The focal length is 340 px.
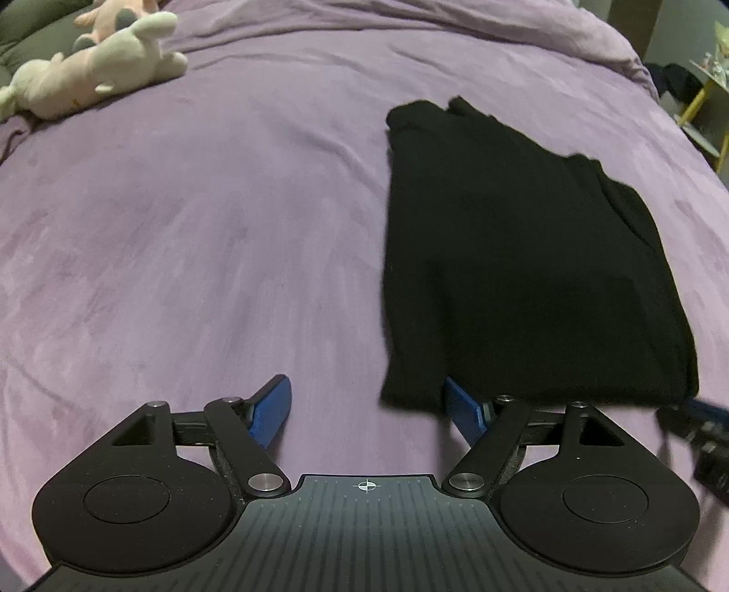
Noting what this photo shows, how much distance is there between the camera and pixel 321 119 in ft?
1.04

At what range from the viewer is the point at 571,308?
0.16 m

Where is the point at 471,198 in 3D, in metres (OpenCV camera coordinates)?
(0.068, -0.065, 0.201)

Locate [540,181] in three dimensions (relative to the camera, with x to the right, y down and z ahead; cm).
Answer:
(13.4, -9.1, 22.4)

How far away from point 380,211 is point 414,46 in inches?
18.72

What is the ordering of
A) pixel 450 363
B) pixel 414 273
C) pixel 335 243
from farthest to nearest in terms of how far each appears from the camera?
1. pixel 335 243
2. pixel 414 273
3. pixel 450 363

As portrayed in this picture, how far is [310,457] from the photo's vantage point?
14.2 centimetres

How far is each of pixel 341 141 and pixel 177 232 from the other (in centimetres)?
16.4

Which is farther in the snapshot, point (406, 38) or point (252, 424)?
point (406, 38)

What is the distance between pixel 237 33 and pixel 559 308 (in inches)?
32.44

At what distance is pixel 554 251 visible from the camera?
0.18 metres

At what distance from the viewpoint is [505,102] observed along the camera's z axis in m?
0.36

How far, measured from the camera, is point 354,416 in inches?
6.03

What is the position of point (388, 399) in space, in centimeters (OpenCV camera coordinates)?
(1.2, 4.7, 15.7)

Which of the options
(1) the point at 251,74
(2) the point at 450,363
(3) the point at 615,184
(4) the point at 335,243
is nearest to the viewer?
(2) the point at 450,363

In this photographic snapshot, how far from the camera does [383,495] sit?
5.9 centimetres

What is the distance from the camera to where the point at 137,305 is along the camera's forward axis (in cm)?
19.5

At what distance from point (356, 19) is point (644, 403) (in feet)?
2.70

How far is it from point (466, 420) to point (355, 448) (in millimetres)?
56

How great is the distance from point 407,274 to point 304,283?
0.06m

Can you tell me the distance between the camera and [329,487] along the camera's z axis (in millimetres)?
61

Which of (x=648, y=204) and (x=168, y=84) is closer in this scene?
(x=648, y=204)
